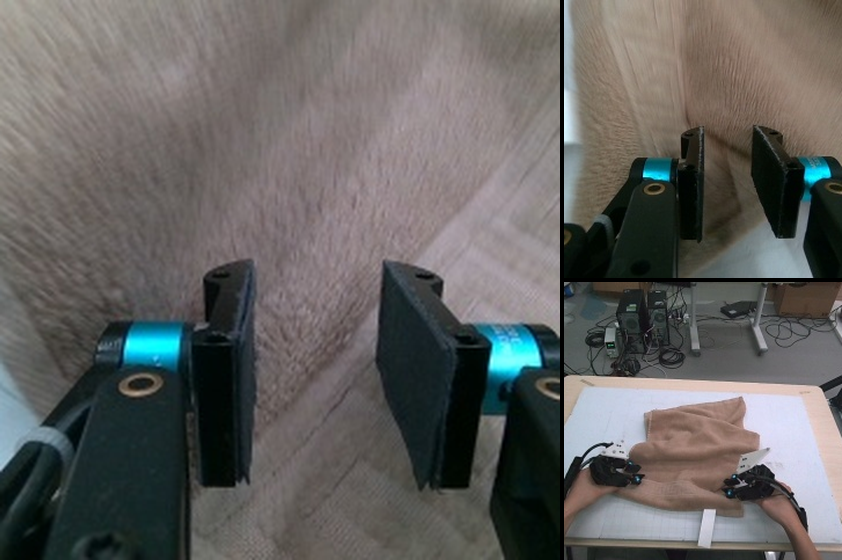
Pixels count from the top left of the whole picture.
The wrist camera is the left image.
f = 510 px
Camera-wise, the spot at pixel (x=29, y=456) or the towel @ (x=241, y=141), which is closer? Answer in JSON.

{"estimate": "spot at pixel (x=29, y=456)"}

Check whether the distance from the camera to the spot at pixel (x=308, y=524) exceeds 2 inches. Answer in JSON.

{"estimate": true}

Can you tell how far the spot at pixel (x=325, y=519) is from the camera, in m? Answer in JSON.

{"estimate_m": 0.102}

